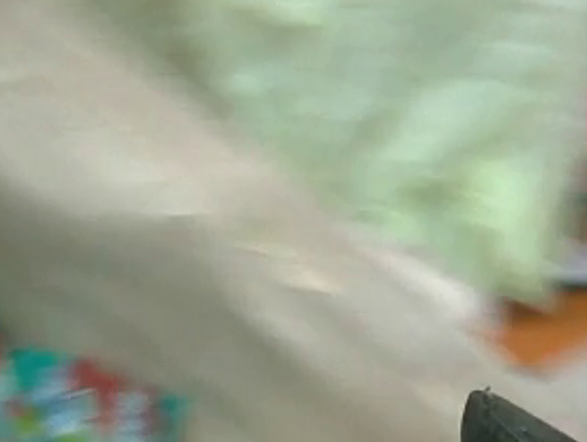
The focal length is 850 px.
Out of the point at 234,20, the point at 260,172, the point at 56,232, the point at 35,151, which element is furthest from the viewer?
the point at 234,20

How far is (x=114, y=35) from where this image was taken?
18.27 inches

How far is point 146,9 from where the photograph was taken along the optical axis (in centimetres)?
44.7

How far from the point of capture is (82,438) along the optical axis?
40.0 cm

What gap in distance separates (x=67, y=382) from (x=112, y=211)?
0.167 metres

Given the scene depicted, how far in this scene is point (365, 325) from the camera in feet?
0.856

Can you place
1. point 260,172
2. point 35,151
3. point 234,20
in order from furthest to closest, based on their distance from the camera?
point 234,20, point 35,151, point 260,172

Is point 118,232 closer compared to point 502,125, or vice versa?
point 118,232

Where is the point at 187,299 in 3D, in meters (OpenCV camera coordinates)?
(-0.038, 0.028, 0.301)

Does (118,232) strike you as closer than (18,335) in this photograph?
Yes

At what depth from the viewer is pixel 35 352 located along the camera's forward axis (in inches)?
16.28

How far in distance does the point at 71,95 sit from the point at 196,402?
18.8 cm

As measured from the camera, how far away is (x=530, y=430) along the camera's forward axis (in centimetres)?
12.1

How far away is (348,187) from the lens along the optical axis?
1.415 feet

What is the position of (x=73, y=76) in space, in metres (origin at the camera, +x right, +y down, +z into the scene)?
(-0.067, -0.043, 0.258)

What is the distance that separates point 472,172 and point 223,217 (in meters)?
0.217

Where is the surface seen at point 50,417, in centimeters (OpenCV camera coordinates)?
(-12.0, 9.6, 40.1)

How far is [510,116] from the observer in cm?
43.1

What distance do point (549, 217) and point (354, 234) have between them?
21.4 centimetres

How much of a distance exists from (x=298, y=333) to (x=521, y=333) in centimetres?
28.9

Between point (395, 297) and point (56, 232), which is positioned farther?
point (56, 232)

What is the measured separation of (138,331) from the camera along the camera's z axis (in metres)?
0.357

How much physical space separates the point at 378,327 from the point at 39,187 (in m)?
0.122
